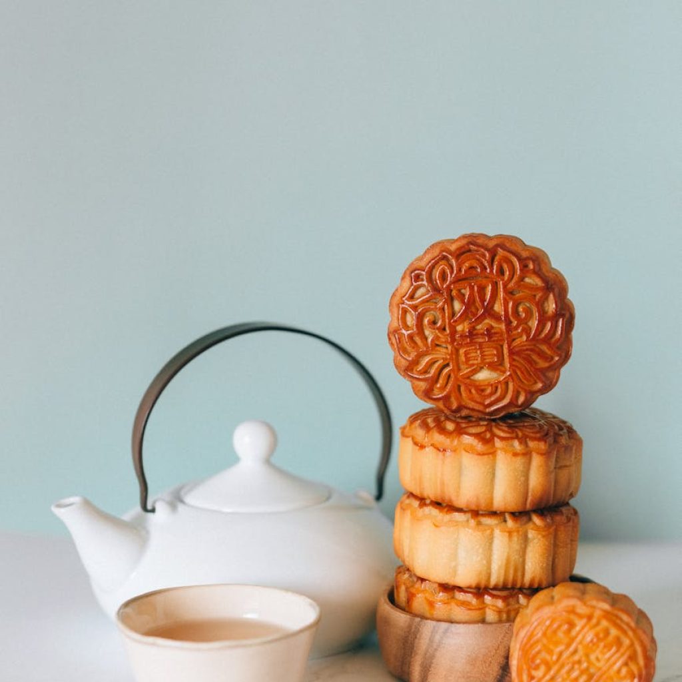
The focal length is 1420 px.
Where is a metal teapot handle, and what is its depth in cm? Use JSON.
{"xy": [216, 340], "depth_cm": 68.2}
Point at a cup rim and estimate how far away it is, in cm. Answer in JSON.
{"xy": [214, 642], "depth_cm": 56.6}
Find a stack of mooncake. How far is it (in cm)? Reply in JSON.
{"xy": [483, 430], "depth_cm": 60.4}
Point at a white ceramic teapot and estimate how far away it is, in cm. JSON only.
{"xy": [246, 524], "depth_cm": 66.1}
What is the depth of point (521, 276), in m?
0.60
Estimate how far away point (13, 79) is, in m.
0.85
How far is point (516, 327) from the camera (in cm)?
60.3
